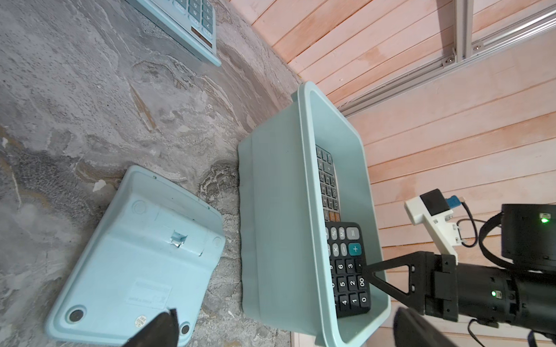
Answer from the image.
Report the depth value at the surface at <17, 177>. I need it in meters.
0.175 m from the camera.

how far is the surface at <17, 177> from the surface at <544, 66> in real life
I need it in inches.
Estimated: 35.7 in.

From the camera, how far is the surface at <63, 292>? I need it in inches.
It's roughly 6.6 in from the lens.

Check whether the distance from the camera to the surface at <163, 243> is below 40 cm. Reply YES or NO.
YES

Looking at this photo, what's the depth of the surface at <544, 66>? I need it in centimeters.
It's 52.1 cm away.

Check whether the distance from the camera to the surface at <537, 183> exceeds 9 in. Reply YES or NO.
YES

